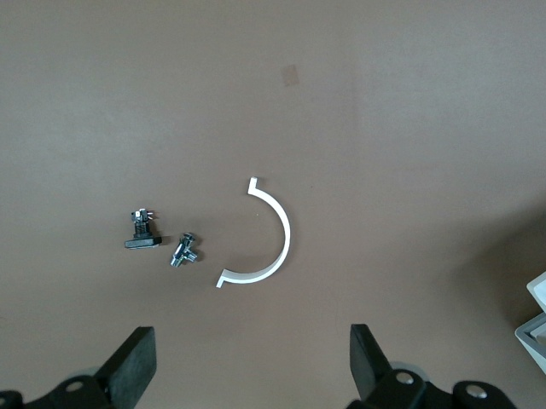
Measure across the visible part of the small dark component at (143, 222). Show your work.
True size ≈ 6.4 cm
Opposite edges: (143, 209), (143, 247)
Size in pixels = 247 − 209 = 38 px
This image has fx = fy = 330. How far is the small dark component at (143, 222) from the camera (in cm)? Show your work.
Depth = focal length × true size ÷ size in pixels = 330 × 6.4 ÷ 38 = 55.6 cm
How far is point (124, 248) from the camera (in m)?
0.570
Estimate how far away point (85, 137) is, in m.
0.538
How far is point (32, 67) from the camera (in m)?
0.521
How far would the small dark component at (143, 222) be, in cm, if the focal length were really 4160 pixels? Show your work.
Depth = focal length × true size ÷ size in pixels = 4160 × 6.4 ÷ 38 = 700.6 cm
